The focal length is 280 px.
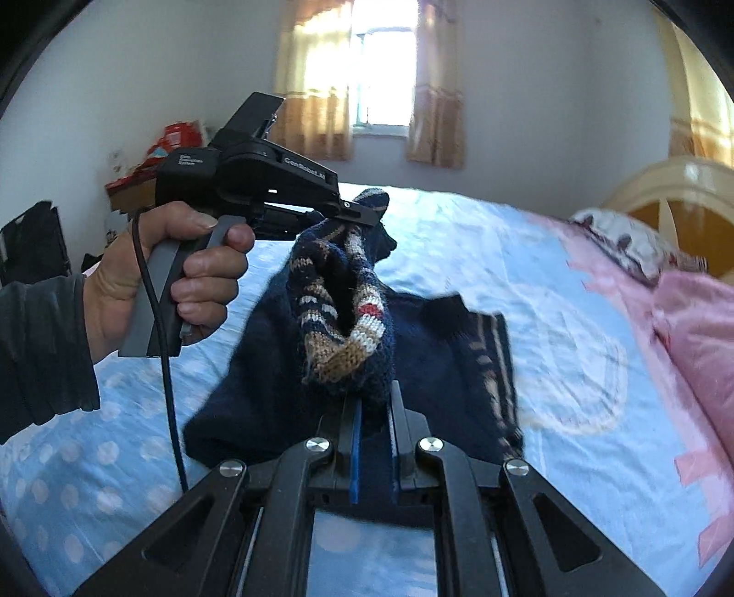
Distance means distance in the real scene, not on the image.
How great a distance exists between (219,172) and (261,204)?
37 mm

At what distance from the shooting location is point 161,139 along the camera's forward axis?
59.89 inches

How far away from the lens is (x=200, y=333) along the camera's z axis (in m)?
0.146

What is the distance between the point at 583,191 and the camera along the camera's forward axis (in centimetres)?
146.7

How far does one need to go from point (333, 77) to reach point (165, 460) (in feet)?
7.831

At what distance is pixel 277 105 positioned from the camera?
0.143m

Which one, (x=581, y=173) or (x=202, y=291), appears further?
(x=581, y=173)

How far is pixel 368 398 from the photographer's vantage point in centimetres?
10.2

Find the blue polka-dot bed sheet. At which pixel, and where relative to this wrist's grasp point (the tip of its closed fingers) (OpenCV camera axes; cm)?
[482,257], offset (22.7, -15.1, 39.6)

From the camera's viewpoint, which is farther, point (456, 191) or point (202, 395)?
point (456, 191)

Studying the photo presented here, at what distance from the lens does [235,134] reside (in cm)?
12.8

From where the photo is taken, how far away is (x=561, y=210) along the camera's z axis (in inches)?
66.14

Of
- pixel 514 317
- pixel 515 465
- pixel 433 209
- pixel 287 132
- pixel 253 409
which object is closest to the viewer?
pixel 515 465

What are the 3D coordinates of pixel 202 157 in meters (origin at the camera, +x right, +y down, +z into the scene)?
(-0.089, -0.084, 0.113)

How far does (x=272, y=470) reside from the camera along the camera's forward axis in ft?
0.226

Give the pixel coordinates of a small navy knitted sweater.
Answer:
(294, 368)

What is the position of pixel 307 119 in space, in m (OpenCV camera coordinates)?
(-0.484, -1.537, 1.783)

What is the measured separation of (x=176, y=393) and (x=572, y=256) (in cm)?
85.4

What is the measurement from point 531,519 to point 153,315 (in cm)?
16.9
